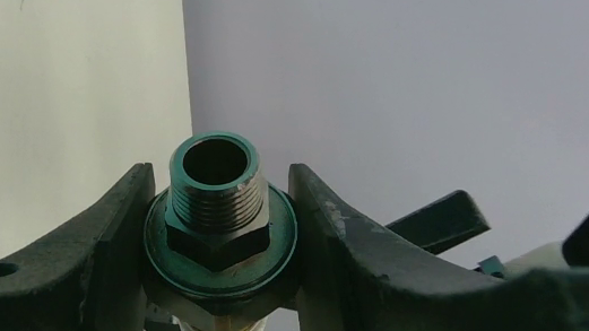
**Estimate the camera's range to the metal threaded fitting seen at column 216, row 212. Answer in mm. Answer in JSON.**
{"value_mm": 105}

**Do you know how wide the metal threaded fitting seen at column 216, row 212 is in mm? Answer in JSON.**
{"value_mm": 21}

